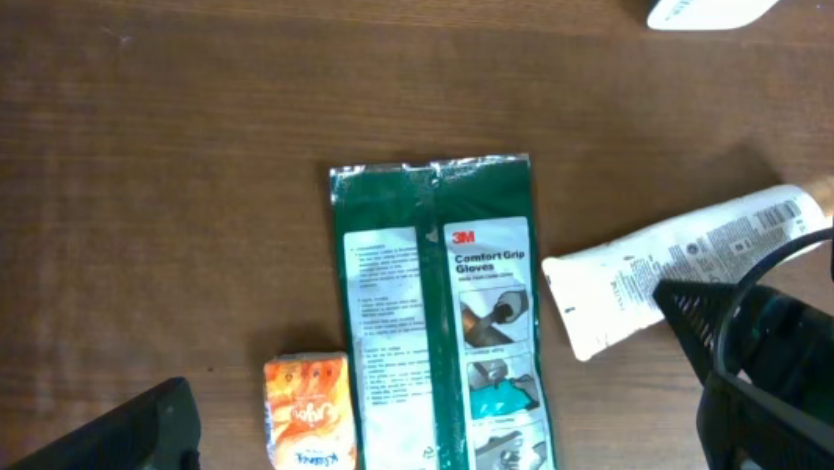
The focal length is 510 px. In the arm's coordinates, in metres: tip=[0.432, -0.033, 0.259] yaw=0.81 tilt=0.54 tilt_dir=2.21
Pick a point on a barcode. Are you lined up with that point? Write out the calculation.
Barcode: pixel (775, 215)
Going straight down, the gripper lands at: (412, 301)
Gap right in the image ≈ 0.256 m
Gap up in the image ≈ 0.062 m
Image right, in the arm's axes = (cos(yaw), sin(yaw)) = (cos(0.81), sin(0.81)) = (0.689, 0.724)
Image up, in the arm's axes = (-sin(yaw), cos(yaw)) = (-0.724, 0.689)
Move = gap right × image right + gap up × image up = 0.256 × (0.689, 0.724) + 0.062 × (-0.724, 0.689) = (0.131, 0.228) m
Target = tip + move = (0.432, -0.033) + (0.131, 0.228) = (0.563, 0.195) m
Distance to move = √(0.131² + 0.228²) = 0.263 m
Lined up (within 0.02 m)? 0.263 ≥ 0.02, so no
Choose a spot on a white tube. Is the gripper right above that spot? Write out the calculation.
White tube: pixel (703, 246)
Going straight down, the gripper lands at: (412, 301)
Gap right in the image ≈ 0.205 m
Gap up in the image ≈ 0.039 m
Image right, in the arm's axes = (cos(yaw), sin(yaw)) = (cos(0.81), sin(0.81)) = (0.689, 0.724)
Image up, in the arm's axes = (-sin(yaw), cos(yaw)) = (-0.724, 0.689)
Move = gap right × image right + gap up × image up = 0.205 × (0.689, 0.724) + 0.039 × (-0.724, 0.689) = (0.113, 0.175) m
Target = tip + move = (0.432, -0.033) + (0.113, 0.175) = (0.545, 0.142) m
Distance to move = √(0.113² + 0.175²) = 0.208 m
Lined up (within 0.02 m)? 0.208 ≥ 0.02, so no
